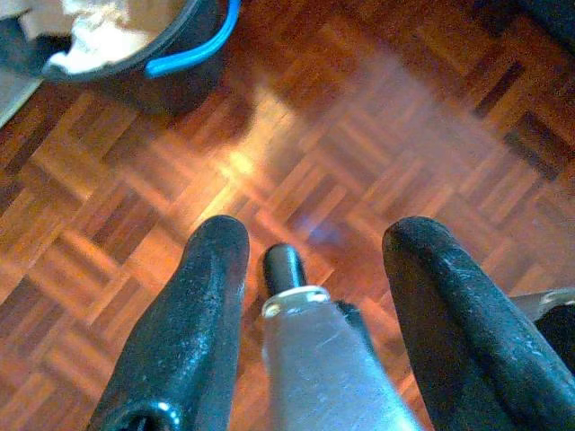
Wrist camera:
Depth to the parquet floor near x=359, y=161, please. No need to be exact. Reply in plain English.
Roughly 66 cm from the viewpoint.

Estimate how far from the lens the spot at x=475, y=297 is. No need to be exact. Reply in plain English.
Around 6 cm.

Tell me how far into the scene the spot at x=12, y=299 sits, measured from the camera. No need to be exact. Reply in plain English.
The camera is 64 cm from the spot at x=12, y=299.

How far is the spot at x=375, y=30 from where the picture was taken? No need to be exact. Reply in plain English.
Estimated at 66 cm.

